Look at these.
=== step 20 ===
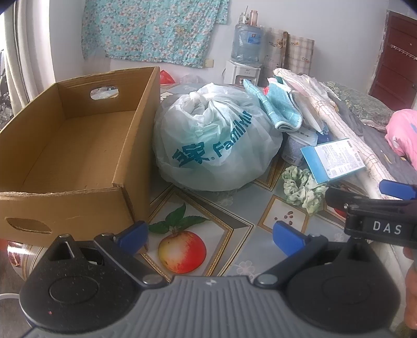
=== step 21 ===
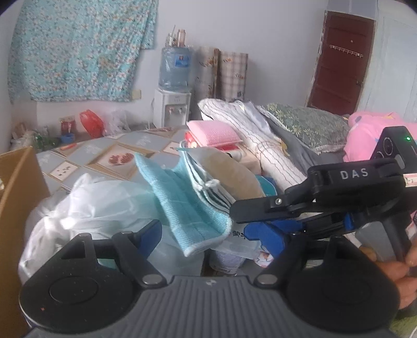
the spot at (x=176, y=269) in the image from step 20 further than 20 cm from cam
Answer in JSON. {"estimate": true}
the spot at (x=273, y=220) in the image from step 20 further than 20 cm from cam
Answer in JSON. {"estimate": true}
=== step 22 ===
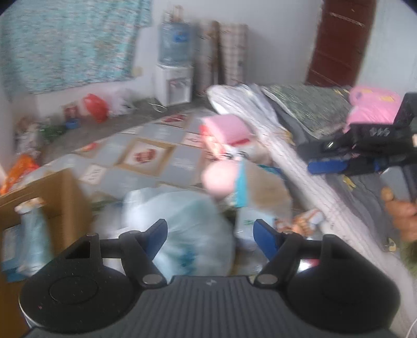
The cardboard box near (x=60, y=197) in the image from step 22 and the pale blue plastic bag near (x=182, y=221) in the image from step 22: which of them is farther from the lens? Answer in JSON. {"estimate": "cardboard box"}
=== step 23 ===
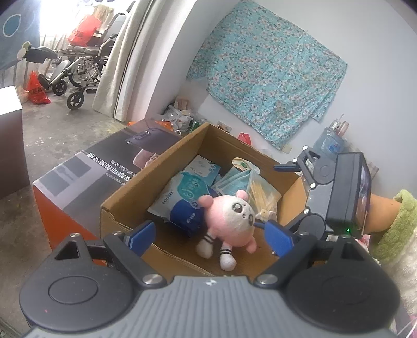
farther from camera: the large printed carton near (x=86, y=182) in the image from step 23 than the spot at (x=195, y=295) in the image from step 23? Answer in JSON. {"estimate": true}
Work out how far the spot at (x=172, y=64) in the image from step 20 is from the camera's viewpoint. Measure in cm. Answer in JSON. {"estimate_cm": 158.0}
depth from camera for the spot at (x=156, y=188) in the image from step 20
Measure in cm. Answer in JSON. {"estimate_cm": 36.1}
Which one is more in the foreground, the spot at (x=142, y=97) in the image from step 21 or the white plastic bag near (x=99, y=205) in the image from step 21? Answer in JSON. {"estimate": "white plastic bag near (x=99, y=205) in the image from step 21"}
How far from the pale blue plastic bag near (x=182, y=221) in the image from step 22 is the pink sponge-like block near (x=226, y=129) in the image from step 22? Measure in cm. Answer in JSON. {"estimate_cm": 27.1}
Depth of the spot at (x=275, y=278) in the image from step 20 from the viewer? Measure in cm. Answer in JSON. {"estimate_cm": 6.1}
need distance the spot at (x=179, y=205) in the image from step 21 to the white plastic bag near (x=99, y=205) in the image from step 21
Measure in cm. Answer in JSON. {"estimate_cm": 7.5}
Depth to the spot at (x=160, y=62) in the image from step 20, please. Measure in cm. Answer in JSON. {"estimate_cm": 154.3}
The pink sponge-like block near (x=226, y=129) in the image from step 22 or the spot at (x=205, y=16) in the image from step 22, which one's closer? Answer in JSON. {"estimate": "pink sponge-like block near (x=226, y=129) in the image from step 22"}
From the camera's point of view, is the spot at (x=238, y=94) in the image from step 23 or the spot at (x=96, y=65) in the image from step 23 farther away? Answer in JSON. {"estimate": "spot at (x=238, y=94) in the image from step 23"}
